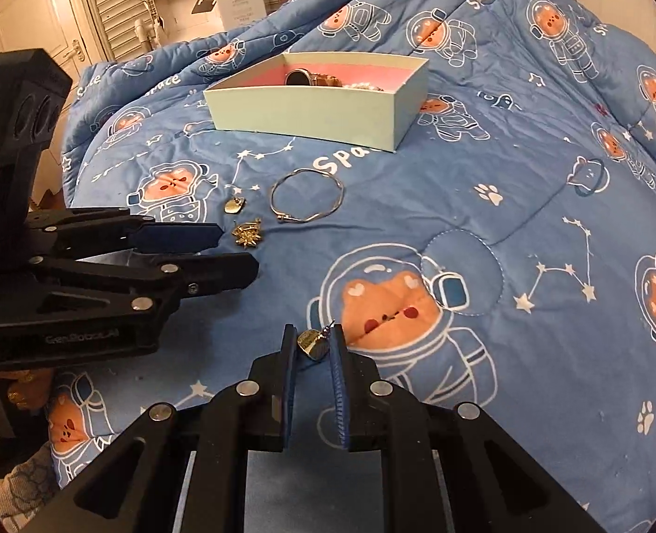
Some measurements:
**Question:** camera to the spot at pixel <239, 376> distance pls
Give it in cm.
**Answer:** 11.5

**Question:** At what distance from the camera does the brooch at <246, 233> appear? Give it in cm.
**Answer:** 16.3

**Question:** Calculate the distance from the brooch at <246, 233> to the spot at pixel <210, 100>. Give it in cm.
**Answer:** 18.3

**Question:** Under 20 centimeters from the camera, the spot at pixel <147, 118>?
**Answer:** No.

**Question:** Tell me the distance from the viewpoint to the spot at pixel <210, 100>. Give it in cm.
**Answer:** 24.0

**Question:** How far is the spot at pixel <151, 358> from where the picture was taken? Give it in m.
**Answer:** 0.117

